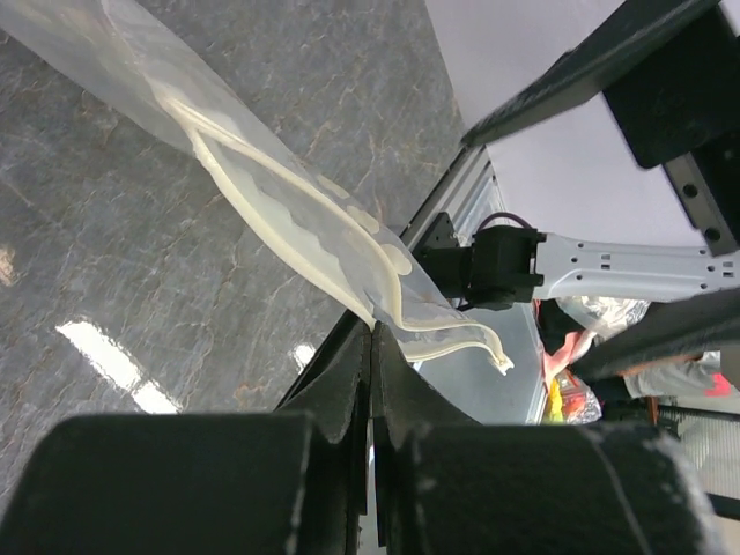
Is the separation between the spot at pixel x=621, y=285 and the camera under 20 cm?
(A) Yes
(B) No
B
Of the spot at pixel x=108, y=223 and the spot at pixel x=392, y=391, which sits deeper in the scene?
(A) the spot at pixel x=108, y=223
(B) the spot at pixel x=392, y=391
A
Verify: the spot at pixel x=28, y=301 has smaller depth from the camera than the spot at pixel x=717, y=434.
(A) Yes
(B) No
A
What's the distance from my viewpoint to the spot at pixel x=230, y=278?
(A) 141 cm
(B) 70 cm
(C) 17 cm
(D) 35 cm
D
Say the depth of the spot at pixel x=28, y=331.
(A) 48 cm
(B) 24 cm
B
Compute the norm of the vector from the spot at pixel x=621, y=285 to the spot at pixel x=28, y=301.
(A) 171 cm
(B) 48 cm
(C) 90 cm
B
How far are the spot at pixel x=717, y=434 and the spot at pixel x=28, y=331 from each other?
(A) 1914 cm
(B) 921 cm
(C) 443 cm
C
